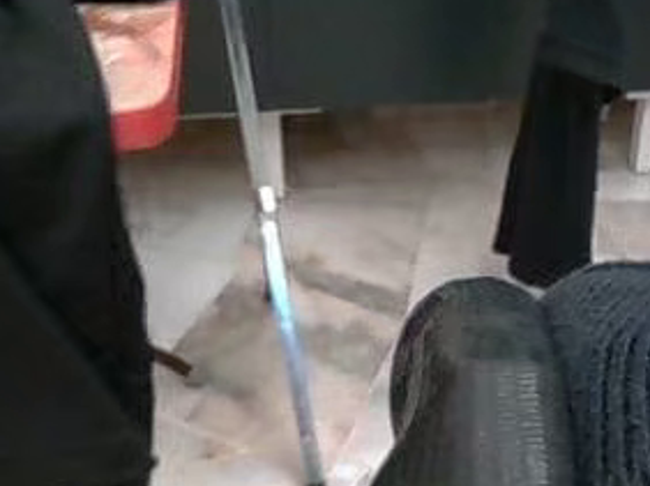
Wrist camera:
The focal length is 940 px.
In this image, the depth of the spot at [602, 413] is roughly 7 cm.
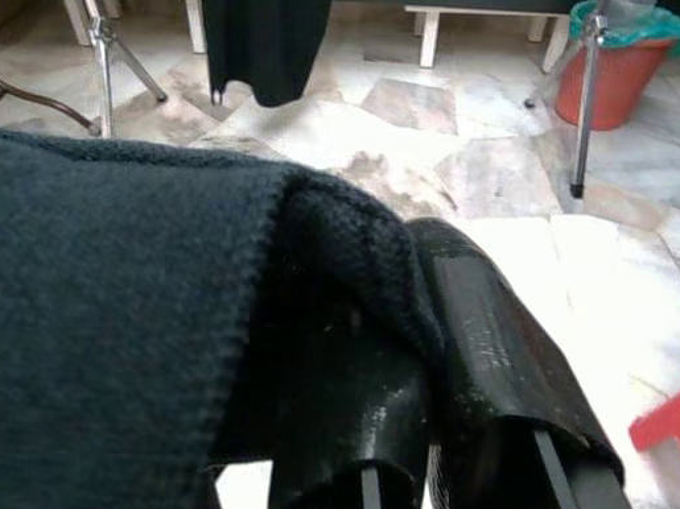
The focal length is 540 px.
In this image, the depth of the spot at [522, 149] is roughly 130 cm.
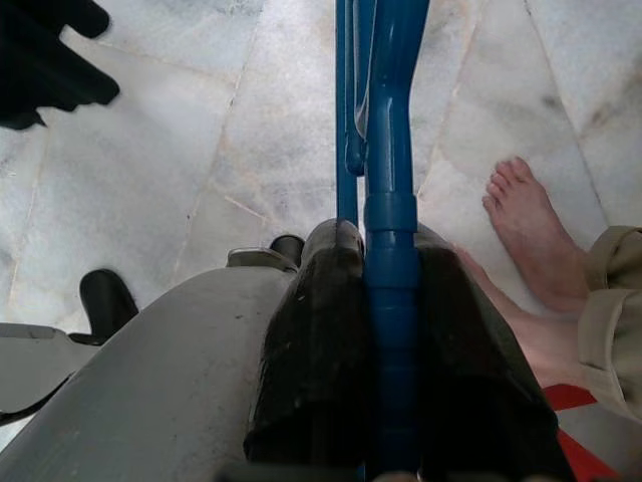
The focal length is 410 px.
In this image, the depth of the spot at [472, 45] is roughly 61 cm.
